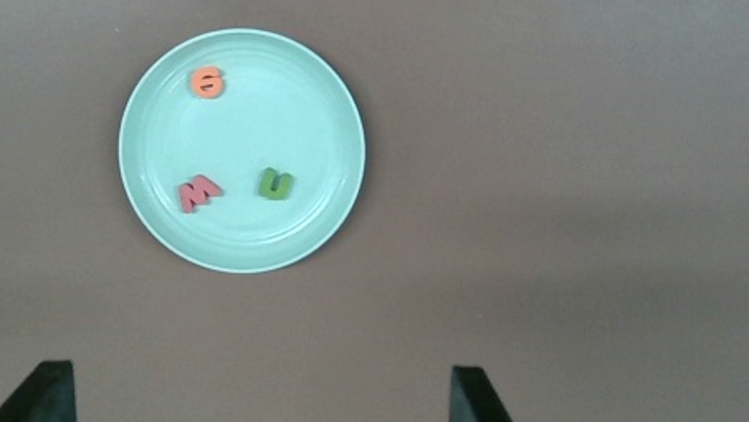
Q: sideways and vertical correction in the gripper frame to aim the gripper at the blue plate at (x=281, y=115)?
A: Move 9 mm left and 43 mm up.
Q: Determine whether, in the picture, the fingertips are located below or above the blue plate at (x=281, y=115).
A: The fingertips appear below the blue plate at (x=281, y=115) in the picture.
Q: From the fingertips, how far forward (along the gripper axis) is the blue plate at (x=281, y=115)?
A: The blue plate at (x=281, y=115) is 371 mm ahead.
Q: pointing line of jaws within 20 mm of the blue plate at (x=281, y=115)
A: No.
